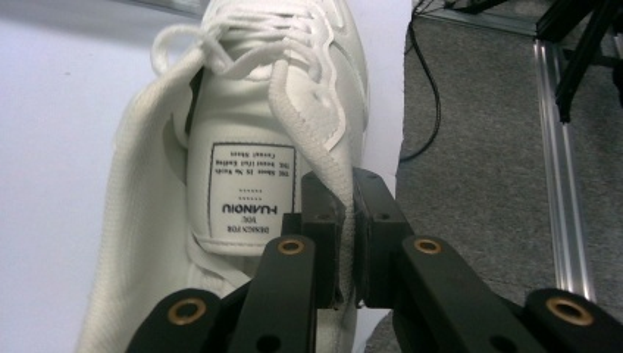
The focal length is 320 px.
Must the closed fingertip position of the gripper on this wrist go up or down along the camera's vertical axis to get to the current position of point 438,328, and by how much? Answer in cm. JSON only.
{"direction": "down", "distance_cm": 1.9}

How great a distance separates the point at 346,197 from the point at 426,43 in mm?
1193

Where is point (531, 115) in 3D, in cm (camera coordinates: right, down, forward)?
(71.5, -19.7, 102.9)

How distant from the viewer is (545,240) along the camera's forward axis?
0.880 m

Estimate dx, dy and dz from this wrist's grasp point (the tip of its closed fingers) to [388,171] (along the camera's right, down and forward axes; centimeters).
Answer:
(4.1, -1.0, 9.3)

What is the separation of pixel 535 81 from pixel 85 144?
1302 millimetres

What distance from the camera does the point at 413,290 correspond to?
6.4 cm

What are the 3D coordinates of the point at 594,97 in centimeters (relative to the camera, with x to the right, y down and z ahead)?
(95.4, -26.3, 106.7)

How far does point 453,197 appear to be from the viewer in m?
0.911

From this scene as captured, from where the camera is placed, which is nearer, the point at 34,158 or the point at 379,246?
the point at 379,246

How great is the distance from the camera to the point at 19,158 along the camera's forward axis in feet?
0.643

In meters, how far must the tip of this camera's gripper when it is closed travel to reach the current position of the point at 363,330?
0.093

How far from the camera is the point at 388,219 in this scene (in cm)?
7.8

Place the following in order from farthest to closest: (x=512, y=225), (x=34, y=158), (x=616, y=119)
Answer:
(x=616, y=119), (x=512, y=225), (x=34, y=158)

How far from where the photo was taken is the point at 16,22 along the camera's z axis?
0.770 ft

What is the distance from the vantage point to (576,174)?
0.958m

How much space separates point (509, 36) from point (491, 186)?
0.613 meters

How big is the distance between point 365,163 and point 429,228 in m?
0.745

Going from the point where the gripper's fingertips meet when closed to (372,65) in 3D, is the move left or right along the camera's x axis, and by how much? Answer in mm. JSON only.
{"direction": "right", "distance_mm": 37}

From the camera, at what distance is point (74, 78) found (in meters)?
0.219

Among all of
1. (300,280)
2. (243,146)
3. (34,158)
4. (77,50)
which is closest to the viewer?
(300,280)

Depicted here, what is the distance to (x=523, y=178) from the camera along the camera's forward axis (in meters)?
0.945

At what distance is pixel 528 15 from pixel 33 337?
1.562m

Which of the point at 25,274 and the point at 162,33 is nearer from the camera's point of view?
the point at 25,274

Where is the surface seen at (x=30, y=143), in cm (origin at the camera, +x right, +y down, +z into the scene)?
(-17.7, -2.1, 20.0)

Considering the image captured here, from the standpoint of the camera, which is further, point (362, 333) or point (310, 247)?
point (362, 333)

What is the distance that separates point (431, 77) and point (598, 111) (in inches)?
22.10
